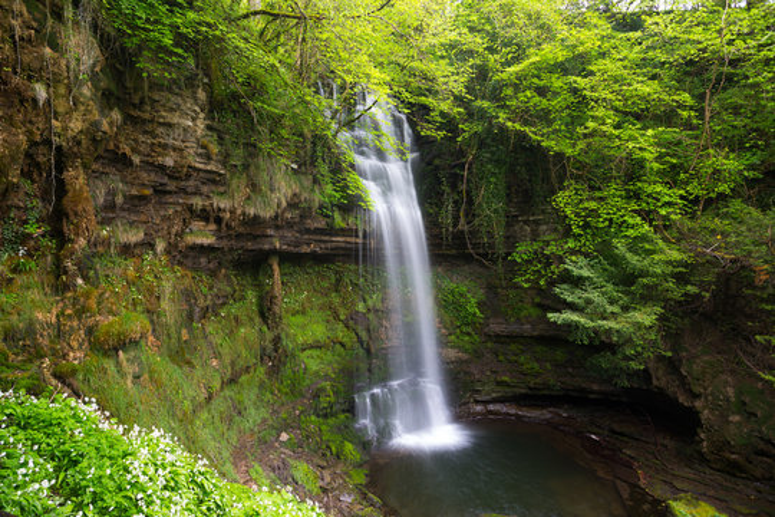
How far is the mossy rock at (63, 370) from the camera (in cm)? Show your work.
Edges: (52, 370), (79, 370)
Actual span ≈ 31.1 cm
Span in the image = 79 - 52 = 27 px
Focal length ≈ 350 px
Distance from the camera = focal length · actual span / span in the image = 350 · 31.1 / 27 = 403.1 cm
